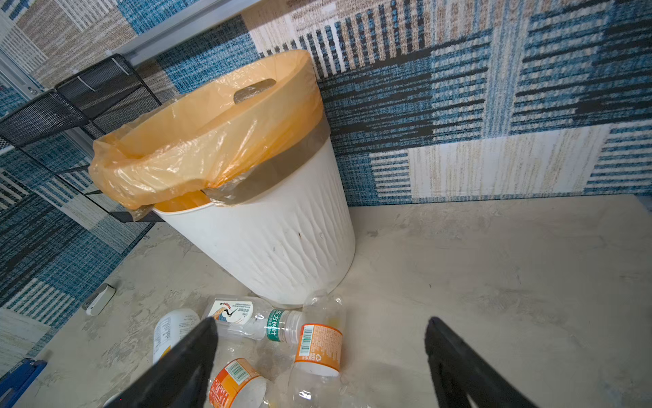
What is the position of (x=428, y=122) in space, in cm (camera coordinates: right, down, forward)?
(17.0, -11.8, 36.9)

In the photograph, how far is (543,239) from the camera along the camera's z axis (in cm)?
33.0

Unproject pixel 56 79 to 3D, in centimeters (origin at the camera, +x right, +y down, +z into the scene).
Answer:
(-61.5, -26.4, 53.2)

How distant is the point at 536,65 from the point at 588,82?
0.210 feet

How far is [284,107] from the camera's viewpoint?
20.5 cm

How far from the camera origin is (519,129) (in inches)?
13.27

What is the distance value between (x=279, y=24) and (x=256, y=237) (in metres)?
0.290

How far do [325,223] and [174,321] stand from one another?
0.952 feet

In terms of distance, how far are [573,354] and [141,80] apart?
722 millimetres

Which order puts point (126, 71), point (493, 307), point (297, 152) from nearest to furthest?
point (297, 152) < point (493, 307) < point (126, 71)

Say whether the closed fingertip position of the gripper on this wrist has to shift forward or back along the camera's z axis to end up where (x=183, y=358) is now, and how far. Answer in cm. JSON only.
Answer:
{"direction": "back", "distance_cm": 2.3}

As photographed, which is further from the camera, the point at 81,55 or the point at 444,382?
the point at 81,55

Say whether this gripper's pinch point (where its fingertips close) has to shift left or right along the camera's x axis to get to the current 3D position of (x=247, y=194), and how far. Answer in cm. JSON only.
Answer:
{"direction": "left", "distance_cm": 6.7}

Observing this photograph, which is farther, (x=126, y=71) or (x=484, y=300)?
(x=126, y=71)

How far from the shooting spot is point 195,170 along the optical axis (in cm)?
18.4

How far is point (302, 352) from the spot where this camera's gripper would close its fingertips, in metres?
0.222

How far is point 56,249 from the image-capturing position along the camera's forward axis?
1.985 ft

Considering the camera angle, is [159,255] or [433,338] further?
[159,255]

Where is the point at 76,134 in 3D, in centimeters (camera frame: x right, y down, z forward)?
(-67.8, -17.1, 63.2)

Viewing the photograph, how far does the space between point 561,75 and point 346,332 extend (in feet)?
1.373

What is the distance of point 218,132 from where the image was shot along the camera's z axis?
0.597 feet

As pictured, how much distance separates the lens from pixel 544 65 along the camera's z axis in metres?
0.284

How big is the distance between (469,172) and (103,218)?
97.1 cm

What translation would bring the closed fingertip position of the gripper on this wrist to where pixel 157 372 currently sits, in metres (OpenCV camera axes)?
(-0.046, -0.005, -0.029)

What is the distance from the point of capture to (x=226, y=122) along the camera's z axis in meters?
0.183

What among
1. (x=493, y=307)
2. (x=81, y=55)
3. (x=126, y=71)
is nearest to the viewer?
(x=493, y=307)

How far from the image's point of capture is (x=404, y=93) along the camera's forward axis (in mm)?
351
